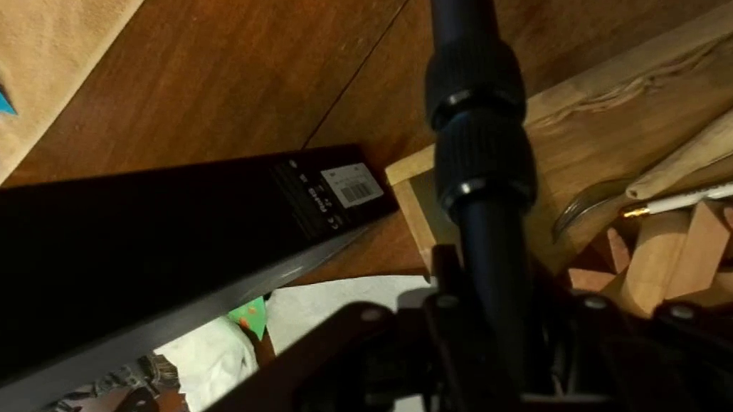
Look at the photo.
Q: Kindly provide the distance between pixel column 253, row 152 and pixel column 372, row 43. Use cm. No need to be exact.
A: 14 cm
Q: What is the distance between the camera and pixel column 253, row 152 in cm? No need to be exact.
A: 46 cm
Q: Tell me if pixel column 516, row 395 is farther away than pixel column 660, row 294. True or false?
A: false
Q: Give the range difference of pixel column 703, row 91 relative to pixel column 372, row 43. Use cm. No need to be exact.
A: -10 cm
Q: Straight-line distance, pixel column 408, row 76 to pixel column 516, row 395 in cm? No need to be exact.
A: 33 cm
